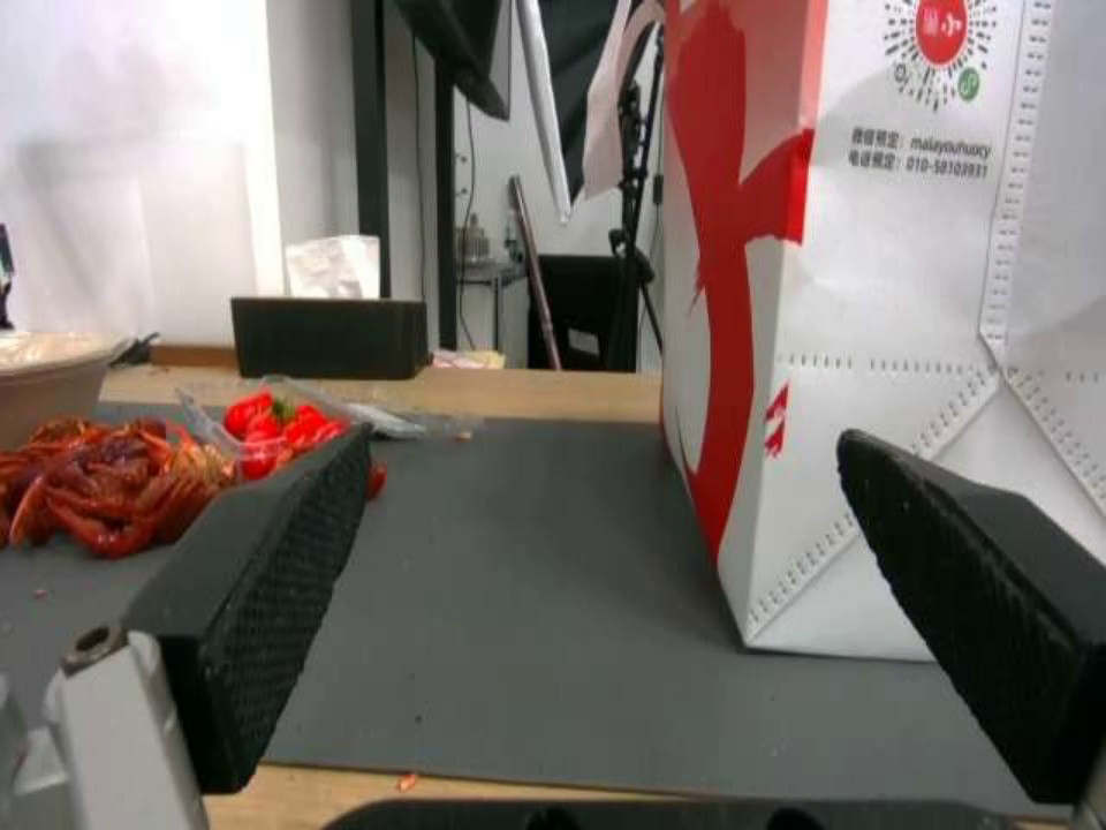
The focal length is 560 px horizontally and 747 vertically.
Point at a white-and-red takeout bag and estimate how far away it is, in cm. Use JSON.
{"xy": [885, 168], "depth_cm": 21.2}
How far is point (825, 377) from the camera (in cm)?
22.2
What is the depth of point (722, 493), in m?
0.271
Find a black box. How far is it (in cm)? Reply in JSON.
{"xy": [286, 336], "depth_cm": 73.8}
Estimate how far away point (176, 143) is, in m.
0.813
